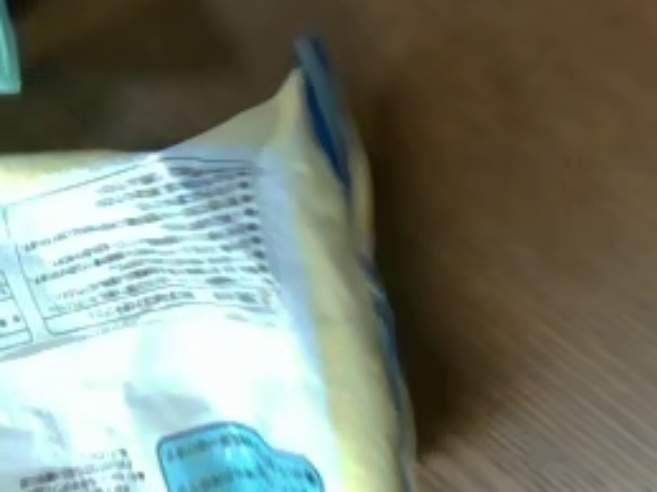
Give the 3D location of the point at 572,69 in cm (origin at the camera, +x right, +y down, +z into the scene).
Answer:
(5.2, -3.8, 17.6)

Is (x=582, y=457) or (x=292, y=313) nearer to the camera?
(x=292, y=313)

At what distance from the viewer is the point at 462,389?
0.660ft

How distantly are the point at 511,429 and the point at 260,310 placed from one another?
7.7cm

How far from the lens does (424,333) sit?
0.662 ft

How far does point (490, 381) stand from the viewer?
0.649 feet

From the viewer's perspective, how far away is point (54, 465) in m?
0.198

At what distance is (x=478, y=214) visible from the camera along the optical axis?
19.1 centimetres

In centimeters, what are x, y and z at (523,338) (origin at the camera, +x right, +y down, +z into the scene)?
(4.6, 2.2, 19.3)

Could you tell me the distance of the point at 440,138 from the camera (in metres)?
0.190

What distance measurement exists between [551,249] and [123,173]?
9.5 centimetres

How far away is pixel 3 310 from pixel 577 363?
0.137 metres

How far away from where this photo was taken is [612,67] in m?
0.173

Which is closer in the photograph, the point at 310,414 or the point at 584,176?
the point at 310,414

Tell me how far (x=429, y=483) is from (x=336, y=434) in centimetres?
6.4

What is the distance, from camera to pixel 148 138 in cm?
21.9

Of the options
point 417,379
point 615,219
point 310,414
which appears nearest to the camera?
point 310,414

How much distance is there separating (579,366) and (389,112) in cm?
7.4

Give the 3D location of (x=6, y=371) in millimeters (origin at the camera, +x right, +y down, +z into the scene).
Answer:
(-77, 30, 199)

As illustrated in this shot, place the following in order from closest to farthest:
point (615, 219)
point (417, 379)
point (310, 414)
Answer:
point (310, 414) → point (615, 219) → point (417, 379)

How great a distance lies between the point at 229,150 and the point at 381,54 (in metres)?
0.049

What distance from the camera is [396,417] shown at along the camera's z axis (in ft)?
0.539
